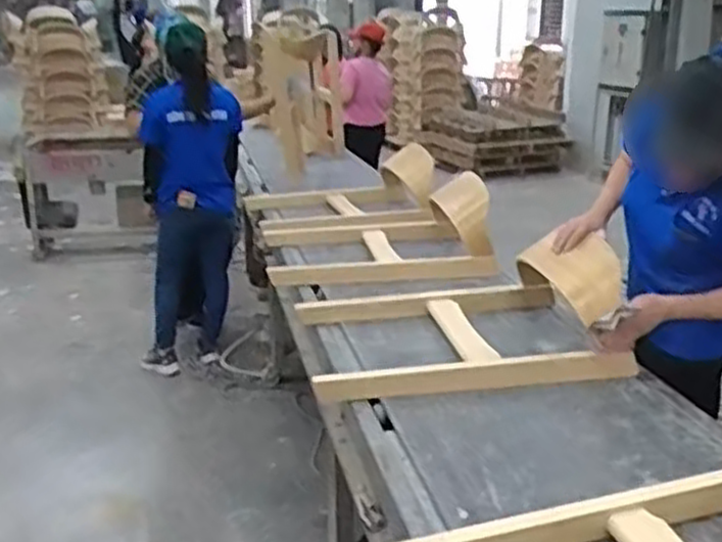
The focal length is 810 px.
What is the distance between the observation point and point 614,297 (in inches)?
69.10

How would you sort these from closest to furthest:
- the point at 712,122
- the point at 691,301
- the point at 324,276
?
1. the point at 712,122
2. the point at 691,301
3. the point at 324,276

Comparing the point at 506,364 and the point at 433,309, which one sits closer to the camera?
the point at 506,364

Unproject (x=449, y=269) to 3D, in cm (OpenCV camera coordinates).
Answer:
(27.4, -0.4, 248.3)

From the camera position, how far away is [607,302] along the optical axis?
5.753 ft

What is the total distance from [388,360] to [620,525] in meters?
0.895

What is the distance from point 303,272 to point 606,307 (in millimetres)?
933

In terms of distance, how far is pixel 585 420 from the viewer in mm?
1564

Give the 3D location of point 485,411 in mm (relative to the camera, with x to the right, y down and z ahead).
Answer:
(254, 287, 1644)

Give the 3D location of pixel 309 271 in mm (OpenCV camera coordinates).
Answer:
(-149, 2, 2385)

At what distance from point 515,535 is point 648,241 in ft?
2.778

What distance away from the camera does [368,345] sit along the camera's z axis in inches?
82.30

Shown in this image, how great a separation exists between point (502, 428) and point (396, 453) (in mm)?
220

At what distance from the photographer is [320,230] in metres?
2.789

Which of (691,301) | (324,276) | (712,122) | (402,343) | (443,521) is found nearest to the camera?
(443,521)

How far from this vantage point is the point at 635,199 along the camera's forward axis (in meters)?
1.840

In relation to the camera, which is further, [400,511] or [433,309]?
[433,309]

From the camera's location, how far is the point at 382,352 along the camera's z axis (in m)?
2.059

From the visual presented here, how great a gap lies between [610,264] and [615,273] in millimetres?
29

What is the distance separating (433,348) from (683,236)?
65.4 cm

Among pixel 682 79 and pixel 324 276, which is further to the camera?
pixel 324 276

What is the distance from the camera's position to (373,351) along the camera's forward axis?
208.0 cm

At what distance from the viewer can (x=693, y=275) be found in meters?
1.757
